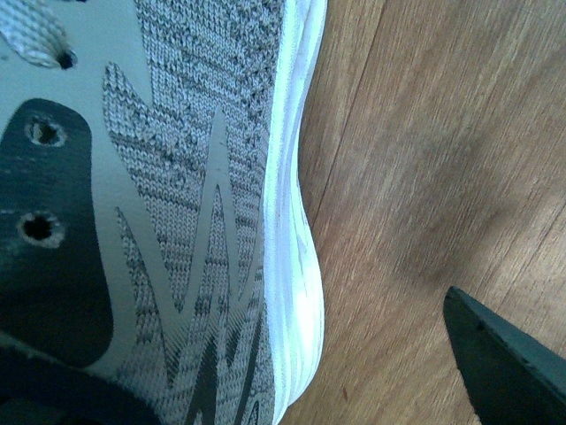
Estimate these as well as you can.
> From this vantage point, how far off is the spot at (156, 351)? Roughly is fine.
6 cm, roughly.
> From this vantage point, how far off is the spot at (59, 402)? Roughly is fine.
5 cm, roughly.
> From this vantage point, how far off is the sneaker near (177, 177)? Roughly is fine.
6 cm, roughly.
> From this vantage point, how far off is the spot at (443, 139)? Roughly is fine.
12 cm, roughly.
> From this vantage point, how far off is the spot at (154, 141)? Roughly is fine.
6 cm, roughly.
